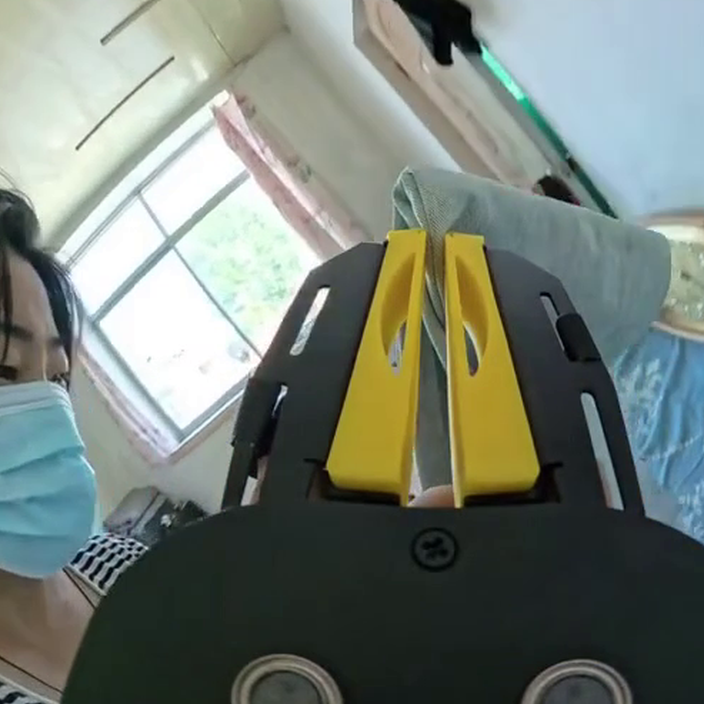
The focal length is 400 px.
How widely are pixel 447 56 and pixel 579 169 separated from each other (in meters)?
0.788

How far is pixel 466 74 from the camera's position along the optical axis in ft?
5.058

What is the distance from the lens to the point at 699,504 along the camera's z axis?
2.694ft

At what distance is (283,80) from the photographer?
153.26 inches

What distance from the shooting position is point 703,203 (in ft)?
2.997

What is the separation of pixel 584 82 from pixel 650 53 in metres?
0.346

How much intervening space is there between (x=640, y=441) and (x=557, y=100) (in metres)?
1.324

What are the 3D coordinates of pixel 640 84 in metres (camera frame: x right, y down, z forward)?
(0.835, -0.745, 0.777)

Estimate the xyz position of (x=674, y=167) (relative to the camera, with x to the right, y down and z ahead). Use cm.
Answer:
(104.2, -54.5, 91.4)

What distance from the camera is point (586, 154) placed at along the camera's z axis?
1.308m

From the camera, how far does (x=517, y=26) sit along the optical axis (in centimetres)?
101.8

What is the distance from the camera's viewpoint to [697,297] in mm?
1103

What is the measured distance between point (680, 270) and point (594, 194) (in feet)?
1.878

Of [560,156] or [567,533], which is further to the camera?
[560,156]

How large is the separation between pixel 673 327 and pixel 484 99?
1388 mm

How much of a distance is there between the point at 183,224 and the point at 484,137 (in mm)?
3651

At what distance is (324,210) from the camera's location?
4.178 m

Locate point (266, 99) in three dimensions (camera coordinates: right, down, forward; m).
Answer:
(-1.106, -2.769, 3.948)

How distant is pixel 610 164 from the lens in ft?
3.986
